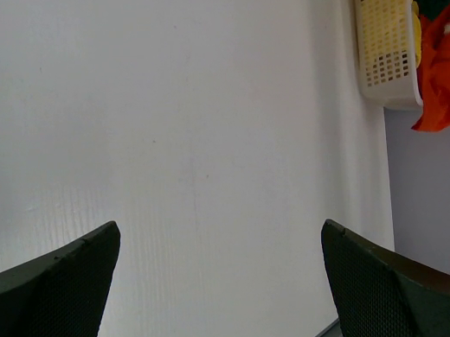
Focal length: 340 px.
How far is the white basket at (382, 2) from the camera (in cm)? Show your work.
True span ≈ 10.3 cm
Edges: (359, 45), (414, 39)
Apparent span = sqrt((414 - 359)^2 + (45 - 39)^2) = 55 px
Distance from the camera = focal length * true span / apparent span = 340 * 10.3 / 55 = 63.7 cm
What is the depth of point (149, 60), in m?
0.279
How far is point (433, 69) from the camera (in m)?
0.609
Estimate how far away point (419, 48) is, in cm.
59.4
